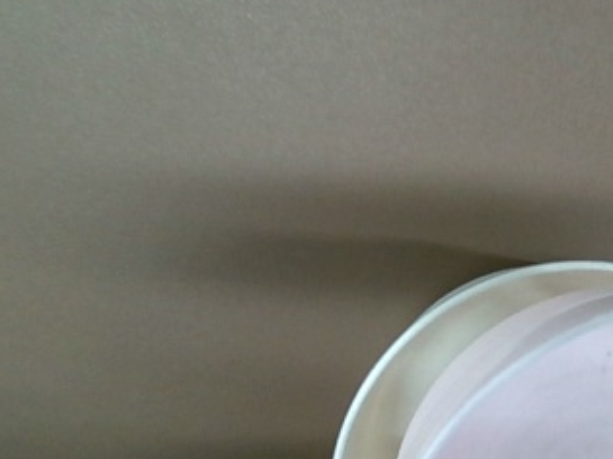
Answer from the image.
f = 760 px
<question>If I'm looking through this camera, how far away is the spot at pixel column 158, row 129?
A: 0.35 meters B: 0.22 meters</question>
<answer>B</answer>
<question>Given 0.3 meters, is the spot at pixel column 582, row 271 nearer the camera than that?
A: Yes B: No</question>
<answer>A</answer>
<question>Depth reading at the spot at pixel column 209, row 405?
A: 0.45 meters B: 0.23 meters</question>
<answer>B</answer>
